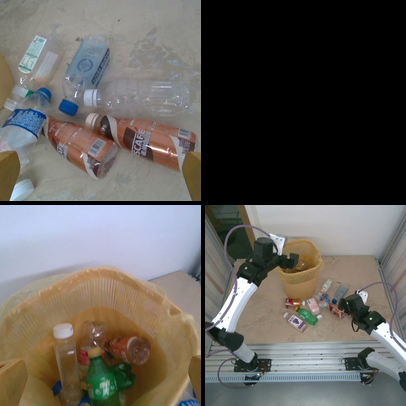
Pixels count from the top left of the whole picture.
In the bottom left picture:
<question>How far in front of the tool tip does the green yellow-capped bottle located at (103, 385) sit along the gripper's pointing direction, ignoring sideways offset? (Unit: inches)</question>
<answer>5.5 inches</answer>
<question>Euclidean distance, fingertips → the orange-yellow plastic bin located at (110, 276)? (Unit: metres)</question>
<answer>0.243 metres</answer>
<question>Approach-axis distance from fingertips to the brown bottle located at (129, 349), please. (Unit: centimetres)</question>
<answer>18.5 centimetres</answer>
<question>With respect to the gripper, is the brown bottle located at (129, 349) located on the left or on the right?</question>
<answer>right</answer>
